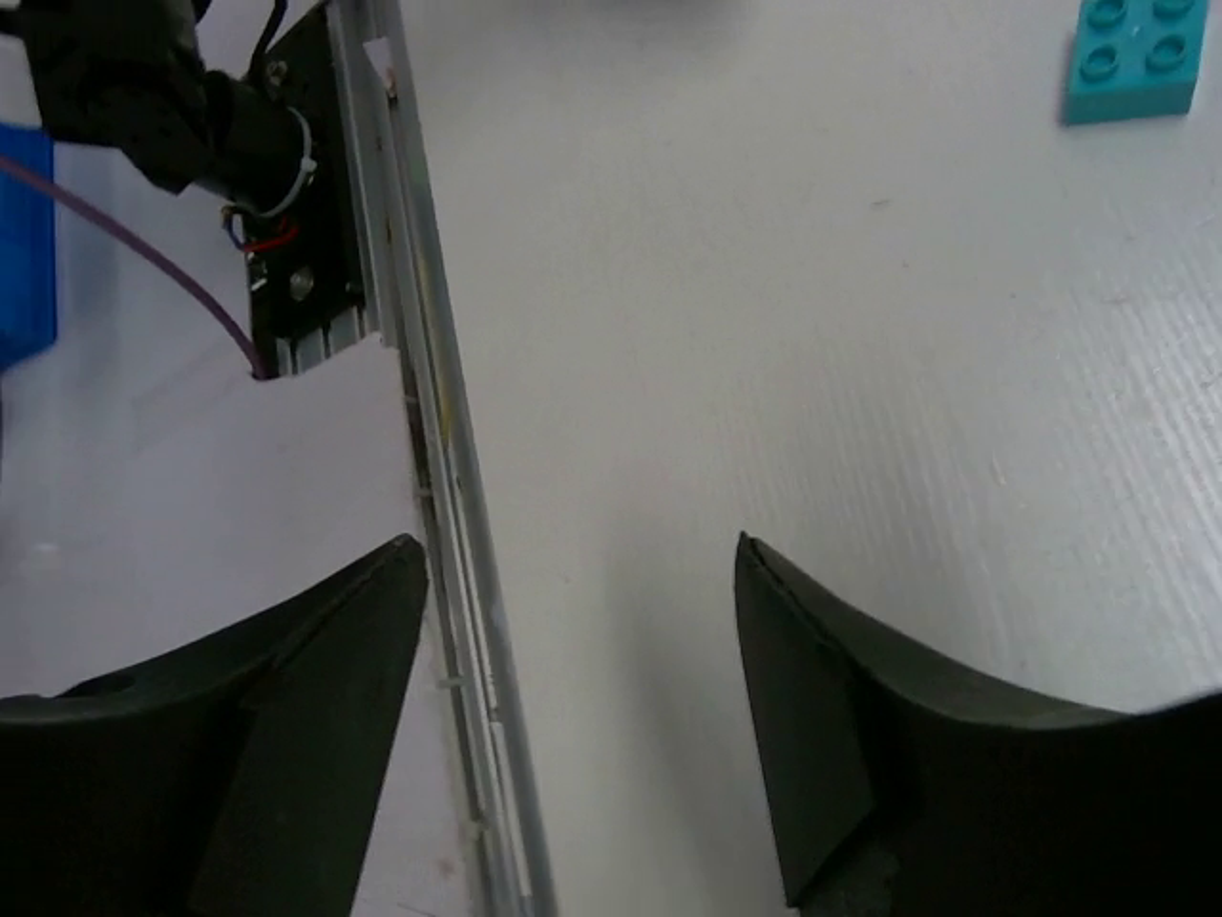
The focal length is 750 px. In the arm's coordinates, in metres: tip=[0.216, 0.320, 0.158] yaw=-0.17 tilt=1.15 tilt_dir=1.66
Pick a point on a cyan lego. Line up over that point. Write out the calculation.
Cyan lego: at (1135, 65)
Going straight down, the gripper lands at: (789, 583)
Gap right in the image ≈ 0.117 m
Gap up in the image ≈ 0.145 m
Image right, in the arm's axes = (cos(yaw), sin(yaw)) = (cos(-0.17), sin(-0.17)) = (0.986, -0.169)
Image up, in the arm's axes = (-sin(yaw), cos(yaw)) = (0.169, 0.986)
Move = gap right * image right + gap up * image up = 0.117 * (0.986, -0.169) + 0.145 * (0.169, 0.986) = (0.140, 0.123) m
New position = tip + move = (0.216, 0.320) + (0.140, 0.123) = (0.356, 0.443) m
Length of the move = sqrt(0.140^2 + 0.123^2) = 0.186 m
Lined up before the move (within 0.02 m)? 0.186 >= 0.02, so no
